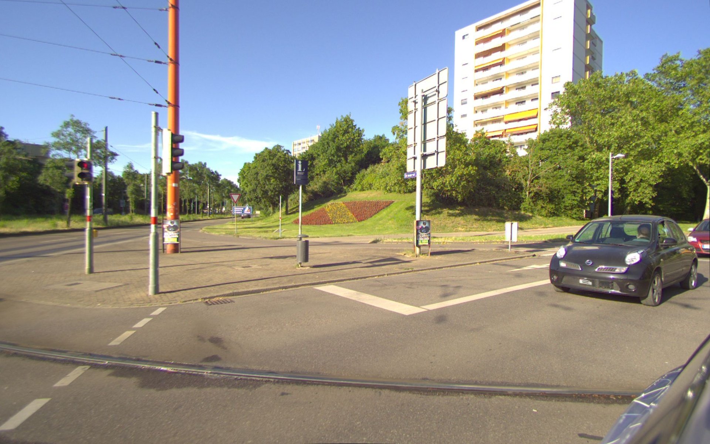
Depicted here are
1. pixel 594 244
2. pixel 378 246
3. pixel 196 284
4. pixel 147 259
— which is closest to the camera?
pixel 594 244

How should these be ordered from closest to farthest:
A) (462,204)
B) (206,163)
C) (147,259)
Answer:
(147,259) < (462,204) < (206,163)

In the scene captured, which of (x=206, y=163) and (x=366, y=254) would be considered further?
(x=206, y=163)

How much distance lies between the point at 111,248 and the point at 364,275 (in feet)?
40.9

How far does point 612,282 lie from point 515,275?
2.96m

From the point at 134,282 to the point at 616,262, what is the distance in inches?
382

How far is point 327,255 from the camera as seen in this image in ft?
42.4

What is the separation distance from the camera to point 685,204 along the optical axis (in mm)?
60287

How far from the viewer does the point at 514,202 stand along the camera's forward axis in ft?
129

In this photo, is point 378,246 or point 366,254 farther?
point 378,246

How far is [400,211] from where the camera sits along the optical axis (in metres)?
36.2

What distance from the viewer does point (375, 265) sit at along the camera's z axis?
10682 millimetres

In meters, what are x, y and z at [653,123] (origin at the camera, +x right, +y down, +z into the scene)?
(34.99, -10.46, 42.28)

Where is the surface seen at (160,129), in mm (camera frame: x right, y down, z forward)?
(-3747, -1682, 7261)

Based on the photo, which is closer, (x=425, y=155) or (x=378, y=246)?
(x=425, y=155)

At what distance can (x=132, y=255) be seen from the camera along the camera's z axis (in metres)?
13.3

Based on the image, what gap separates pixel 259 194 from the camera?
138ft

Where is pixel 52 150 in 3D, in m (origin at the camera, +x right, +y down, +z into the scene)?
(-21.08, -4.57, 26.01)

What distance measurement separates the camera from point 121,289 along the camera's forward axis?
7563mm

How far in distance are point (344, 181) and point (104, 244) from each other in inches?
1325

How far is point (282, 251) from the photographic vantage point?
1448 cm

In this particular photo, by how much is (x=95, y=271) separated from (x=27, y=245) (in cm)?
993

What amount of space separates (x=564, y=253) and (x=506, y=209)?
32787mm
